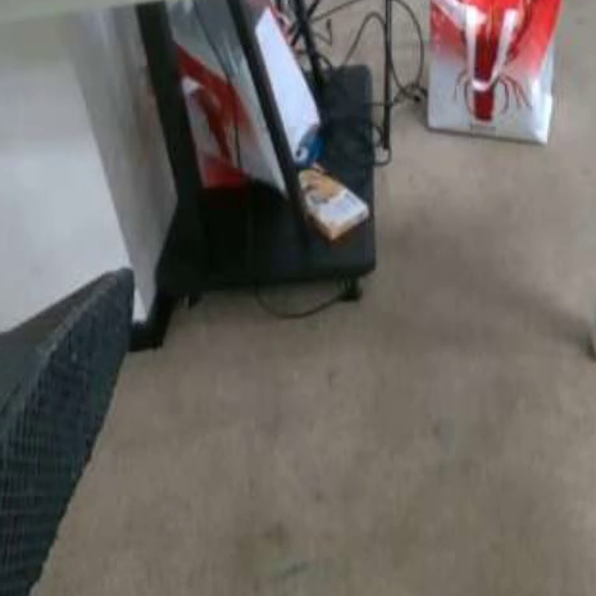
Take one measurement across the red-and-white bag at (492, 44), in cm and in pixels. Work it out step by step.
Physical span: about 26.2 cm
Endpoints: (431, 38), (551, 50)
Span in pixels = sqrt((551 - 431)^2 + (50 - 38)^2) = 121 px
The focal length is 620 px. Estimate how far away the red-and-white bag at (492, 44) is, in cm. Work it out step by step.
Depth = focal length * physical span / span in pixels = 620 * 26.2 / 121 = 134.2 cm
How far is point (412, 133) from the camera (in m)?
1.52
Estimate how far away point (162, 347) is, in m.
1.13
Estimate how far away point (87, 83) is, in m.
0.92
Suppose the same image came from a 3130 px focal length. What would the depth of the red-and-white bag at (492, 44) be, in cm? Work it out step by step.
Depth = focal length * physical span / span in pixels = 3130 * 26.2 / 121 = 677.7 cm
